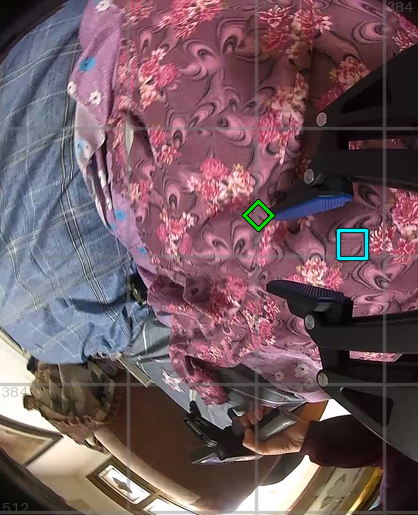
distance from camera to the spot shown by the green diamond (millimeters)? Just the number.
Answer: 142
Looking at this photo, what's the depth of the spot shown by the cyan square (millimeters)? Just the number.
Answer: 117
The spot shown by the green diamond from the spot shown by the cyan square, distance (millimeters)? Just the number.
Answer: 72
